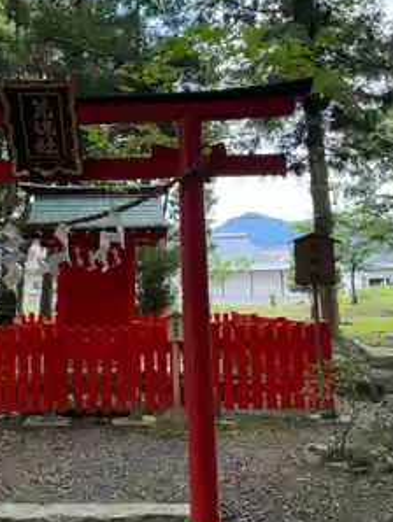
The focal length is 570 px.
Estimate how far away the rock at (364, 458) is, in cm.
580.9
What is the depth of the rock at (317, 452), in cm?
609.4
